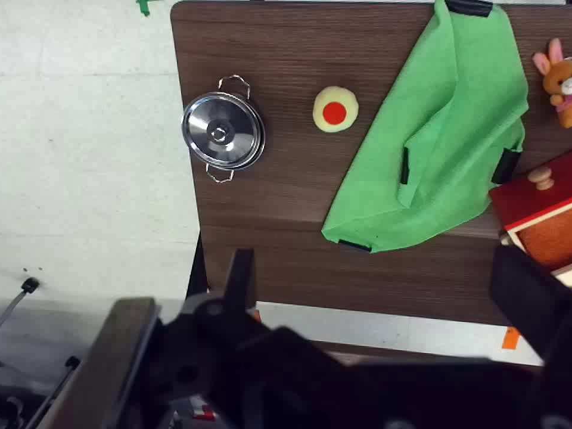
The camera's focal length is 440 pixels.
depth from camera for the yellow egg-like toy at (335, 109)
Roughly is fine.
Approximately 518 mm
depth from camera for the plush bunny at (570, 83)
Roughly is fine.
Approximately 434 mm
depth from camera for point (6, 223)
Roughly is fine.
Approximately 1815 mm
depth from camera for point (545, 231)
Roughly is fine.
Approximately 469 mm
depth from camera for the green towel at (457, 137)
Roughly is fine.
Approximately 518 mm
